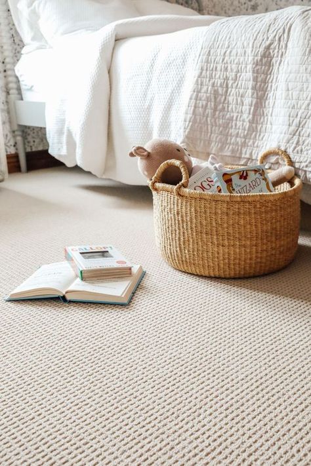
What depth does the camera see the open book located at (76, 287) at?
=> 207 centimetres.
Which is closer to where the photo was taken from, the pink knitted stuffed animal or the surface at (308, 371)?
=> The surface at (308, 371).
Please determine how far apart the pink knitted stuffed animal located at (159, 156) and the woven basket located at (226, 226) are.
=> 33 centimetres.
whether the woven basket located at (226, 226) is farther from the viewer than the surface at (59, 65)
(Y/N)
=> N.
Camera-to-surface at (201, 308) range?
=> 203 centimetres.
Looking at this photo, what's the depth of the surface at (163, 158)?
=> 232 centimetres.
